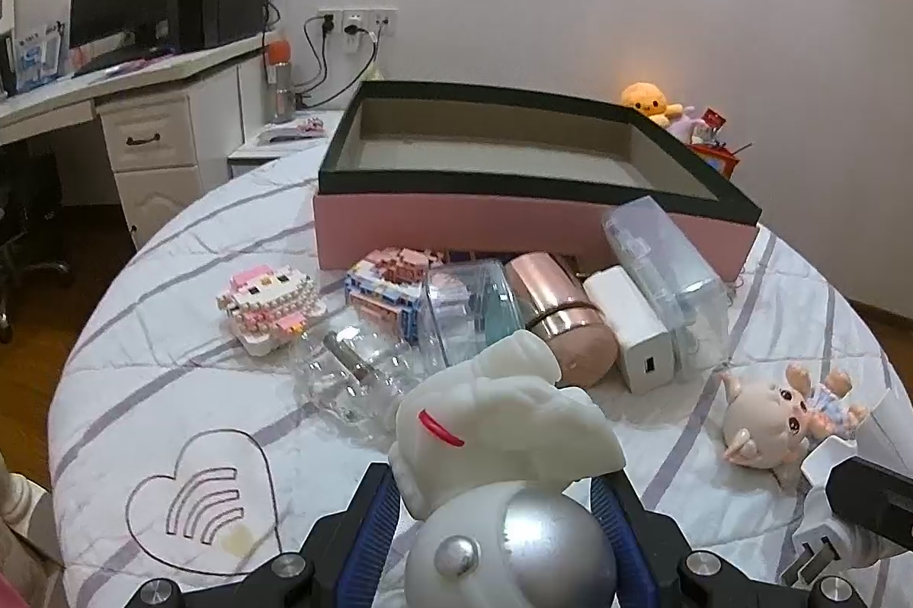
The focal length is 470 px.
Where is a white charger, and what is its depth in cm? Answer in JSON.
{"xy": [647, 351], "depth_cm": 20.1}
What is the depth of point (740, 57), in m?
1.130
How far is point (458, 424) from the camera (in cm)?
9.2
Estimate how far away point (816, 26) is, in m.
0.987
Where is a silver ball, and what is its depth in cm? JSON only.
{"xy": [562, 561], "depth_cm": 7.7}
